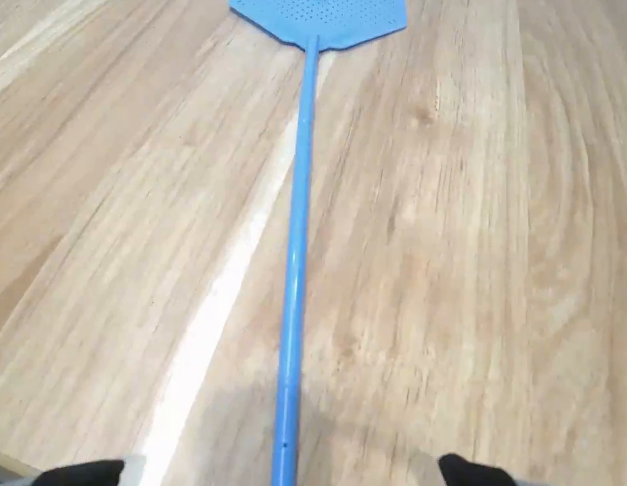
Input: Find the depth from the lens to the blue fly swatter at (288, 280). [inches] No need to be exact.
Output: 7 inches
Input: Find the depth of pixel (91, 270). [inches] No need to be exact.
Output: 7 inches
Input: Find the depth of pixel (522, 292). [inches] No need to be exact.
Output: 8 inches
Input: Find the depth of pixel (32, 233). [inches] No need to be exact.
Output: 8 inches
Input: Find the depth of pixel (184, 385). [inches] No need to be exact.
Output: 6 inches
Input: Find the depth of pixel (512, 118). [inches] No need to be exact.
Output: 11 inches
